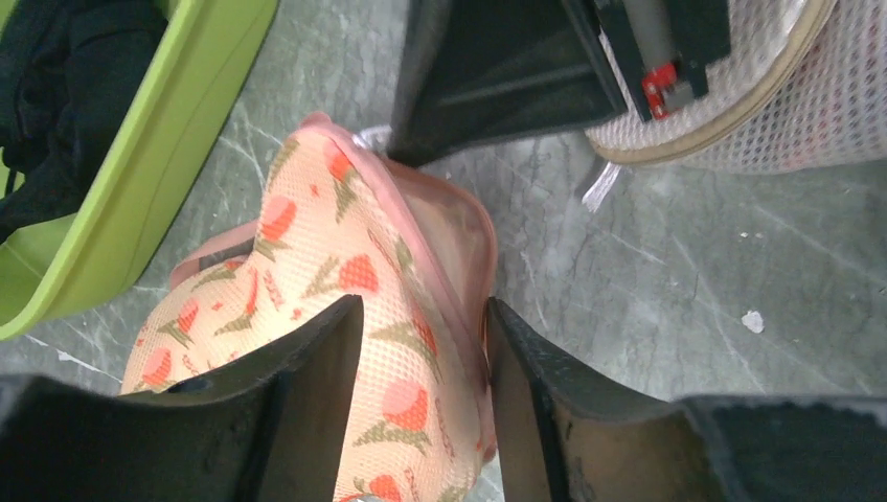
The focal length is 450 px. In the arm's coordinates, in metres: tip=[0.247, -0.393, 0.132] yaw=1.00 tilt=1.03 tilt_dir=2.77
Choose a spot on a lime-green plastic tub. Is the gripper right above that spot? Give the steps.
Lime-green plastic tub: pixel (75, 258)
Going straight down, the gripper lands at: (423, 306)
Error right in the picture ≈ -0.243 m
Error up in the picture ≈ 0.026 m
Picture right, in the arm's axes = (cos(yaw), sin(yaw)) = (cos(1.00), sin(1.00)) = (0.540, 0.841)
Picture up, in the arm's axes = (-sin(yaw), cos(yaw)) = (-0.841, 0.540)
Move = error right * picture right + error up * picture up = -0.243 * (0.540, 0.841) + 0.026 * (-0.841, 0.540) = (-0.153, -0.190) m
Target = tip + move = (0.247, -0.393) + (-0.153, -0.190) = (0.094, -0.583) m
Distance to move = sqrt((-0.153)^2 + (-0.190)^2) = 0.244 m
Lined up (within 0.02 m)? 0.244 >= 0.02, so no
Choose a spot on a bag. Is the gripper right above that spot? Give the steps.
Bag: pixel (370, 230)
Going straight down, the gripper lands at: (423, 306)
Error right in the picture ≈ -0.017 m
Error up in the picture ≈ 0.025 m
Picture right, in the arm's axes = (cos(yaw), sin(yaw)) = (cos(1.00), sin(1.00)) = (0.540, 0.841)
Picture up, in the arm's axes = (-sin(yaw), cos(yaw)) = (-0.841, 0.540)
Move = error right * picture right + error up * picture up = -0.017 * (0.540, 0.841) + 0.025 * (-0.841, 0.540) = (-0.030, -0.001) m
Target = tip + move = (0.247, -0.393) + (-0.030, -0.001) = (0.217, -0.394) m
Distance to move = sqrt((-0.030)^2 + (-0.001)^2) = 0.030 m
Lined up (within 0.02 m)? 0.030 >= 0.02, so no
